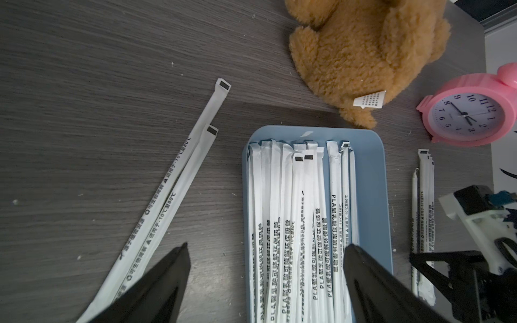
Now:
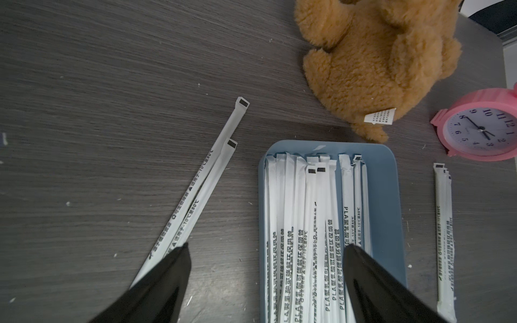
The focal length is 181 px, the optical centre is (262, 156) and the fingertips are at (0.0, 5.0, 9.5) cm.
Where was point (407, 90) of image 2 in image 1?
[398, 70]
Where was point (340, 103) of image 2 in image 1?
[328, 86]
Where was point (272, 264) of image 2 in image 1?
[258, 257]
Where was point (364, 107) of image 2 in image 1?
[353, 90]
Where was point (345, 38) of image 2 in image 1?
[334, 15]
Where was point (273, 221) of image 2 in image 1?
[259, 213]
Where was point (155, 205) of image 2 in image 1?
[125, 200]
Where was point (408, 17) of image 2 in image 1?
out of view
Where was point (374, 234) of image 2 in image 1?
[362, 221]
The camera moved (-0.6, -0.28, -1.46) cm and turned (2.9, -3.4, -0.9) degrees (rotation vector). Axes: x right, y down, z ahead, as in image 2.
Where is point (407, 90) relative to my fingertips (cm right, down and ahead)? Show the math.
Same point in image 1: (398, 70)
Lens distortion: small, but non-square pixels can throw off triangulation
Depth by eye ≈ 17.5 cm
Right of the camera ≈ 14.1 cm
Down from the camera ≈ -6.0 cm
From the fingertips = (right, down, depth) − fingertips = (14.1, -6.0, 17.5) − (0.0, 5.0, 9.5) = (14.1, -11.0, 8.0) cm
Would closing now pinch that exact spot? no
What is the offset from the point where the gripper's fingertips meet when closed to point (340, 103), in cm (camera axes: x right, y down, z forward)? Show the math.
Same point in image 1: (328, 86)
Lens distortion: small
Corrected for the turn = (328, 86) rotated by (-2.9, 3.4, 0.9) degrees = (340, 96)
Disparity in y = 96 − 103 = -7 px, too small to triangulate
Depth by eye ≈ 21.5 cm
Right of the camera ≈ 9.3 cm
Down from the camera ≈ -5.9 cm
From the fingertips = (right, down, depth) − fingertips = (9.3, -5.9, 21.5) − (0.0, 5.0, 9.5) = (9.3, -10.9, 12.0) cm
Would closing now pinch that exact spot? no
